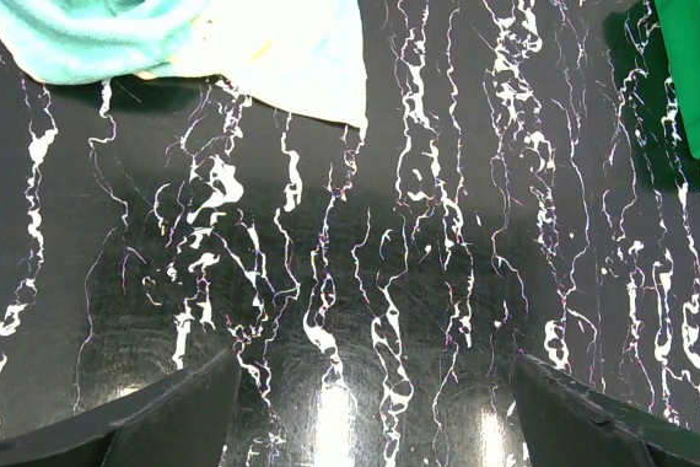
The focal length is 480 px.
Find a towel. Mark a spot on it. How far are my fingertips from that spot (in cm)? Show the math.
Where the fingertips would meet: pixel (375, 362), depth ≈ 14.9 cm
Towel: pixel (290, 54), depth ≈ 38.5 cm
Ahead = object depth - fingertip depth = 38.5 - 14.9 = 23.6 cm
Right of the fingertips ≈ -7.2 cm
Down from the fingertips ≈ -21.8 cm
Straight-line distance = sqrt(ahead^2 + right^2 + down^2) = sqrt(23.6^2 + (-7.2)^2 + (-21.8)^2) = 32.9 cm
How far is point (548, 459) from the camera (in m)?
0.12
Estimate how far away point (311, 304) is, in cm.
37.5
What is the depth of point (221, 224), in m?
0.36
